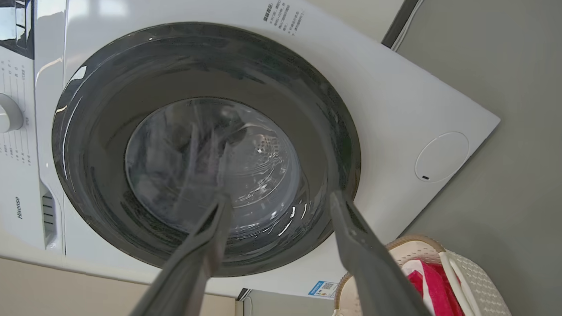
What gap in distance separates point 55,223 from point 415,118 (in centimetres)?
72.2

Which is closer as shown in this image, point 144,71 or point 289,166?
point 144,71

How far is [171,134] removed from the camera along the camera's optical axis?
1.370ft

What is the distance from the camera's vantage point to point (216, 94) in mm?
364

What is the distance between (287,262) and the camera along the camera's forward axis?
509 millimetres

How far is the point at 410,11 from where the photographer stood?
92.8 centimetres

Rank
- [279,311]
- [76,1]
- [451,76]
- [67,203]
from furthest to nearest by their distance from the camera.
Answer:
[279,311] > [451,76] > [67,203] > [76,1]

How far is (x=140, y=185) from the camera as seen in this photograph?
0.447 metres

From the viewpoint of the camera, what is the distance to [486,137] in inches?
19.84

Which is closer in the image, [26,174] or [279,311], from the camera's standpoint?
[26,174]

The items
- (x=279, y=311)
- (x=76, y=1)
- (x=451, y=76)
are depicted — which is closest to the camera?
(x=76, y=1)

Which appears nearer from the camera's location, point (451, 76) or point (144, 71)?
point (144, 71)

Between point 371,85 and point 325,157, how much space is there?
13.6 centimetres

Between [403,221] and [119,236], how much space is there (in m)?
0.599

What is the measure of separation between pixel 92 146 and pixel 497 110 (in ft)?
2.440

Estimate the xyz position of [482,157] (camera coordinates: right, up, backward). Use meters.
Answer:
(0.411, 0.002, -0.500)

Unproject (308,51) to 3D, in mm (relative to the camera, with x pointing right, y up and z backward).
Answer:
(40, 156, -377)

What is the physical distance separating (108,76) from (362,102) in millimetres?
374

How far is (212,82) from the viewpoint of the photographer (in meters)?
0.353

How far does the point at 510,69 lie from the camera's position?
0.509m

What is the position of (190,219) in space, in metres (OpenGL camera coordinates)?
(-0.189, -0.128, -0.507)

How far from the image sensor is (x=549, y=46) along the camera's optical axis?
0.450m

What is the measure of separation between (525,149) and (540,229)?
144mm
